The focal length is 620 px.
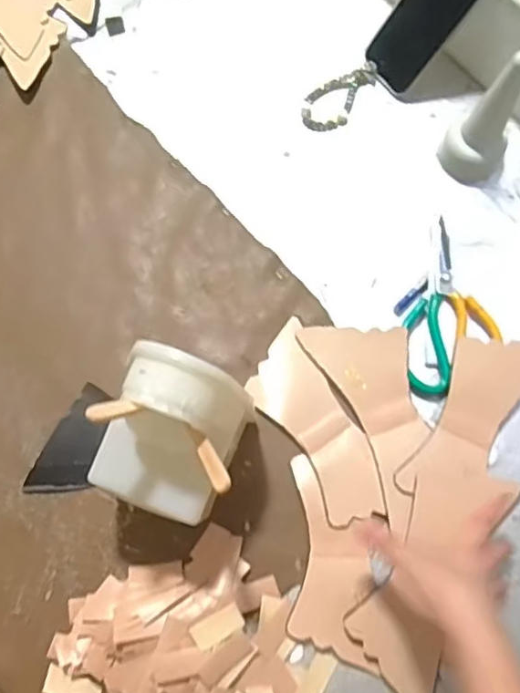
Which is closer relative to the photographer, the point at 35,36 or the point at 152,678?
the point at 152,678

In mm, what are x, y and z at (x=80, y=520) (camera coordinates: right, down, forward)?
(-175, 170, 596)

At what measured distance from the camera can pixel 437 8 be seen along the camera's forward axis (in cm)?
66.8

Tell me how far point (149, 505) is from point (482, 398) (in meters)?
0.348

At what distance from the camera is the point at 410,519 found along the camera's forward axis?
584 mm

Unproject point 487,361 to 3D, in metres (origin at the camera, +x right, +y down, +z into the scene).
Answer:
(0.230, 0.015, 0.631)

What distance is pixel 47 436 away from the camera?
2.033 ft

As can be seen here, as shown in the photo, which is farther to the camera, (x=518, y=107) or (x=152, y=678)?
(x=518, y=107)

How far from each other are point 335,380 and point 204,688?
30.9 cm

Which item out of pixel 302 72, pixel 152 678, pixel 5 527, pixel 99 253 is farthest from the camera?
pixel 302 72

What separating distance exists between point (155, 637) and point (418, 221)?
1.631 ft

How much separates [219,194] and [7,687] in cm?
53.8

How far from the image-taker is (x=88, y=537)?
0.591m

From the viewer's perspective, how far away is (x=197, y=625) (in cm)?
55.2

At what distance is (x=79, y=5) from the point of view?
0.758 m

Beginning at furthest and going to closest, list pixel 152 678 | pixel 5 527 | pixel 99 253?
1. pixel 99 253
2. pixel 5 527
3. pixel 152 678

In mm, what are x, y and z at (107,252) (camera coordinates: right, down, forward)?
(-168, -104, 677)

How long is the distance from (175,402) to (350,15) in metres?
0.566

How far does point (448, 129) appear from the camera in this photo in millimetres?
698

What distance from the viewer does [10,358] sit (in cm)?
64.6

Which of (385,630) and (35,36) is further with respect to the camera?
(35,36)

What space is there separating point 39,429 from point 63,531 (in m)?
0.104

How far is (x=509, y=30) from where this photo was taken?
65.3cm
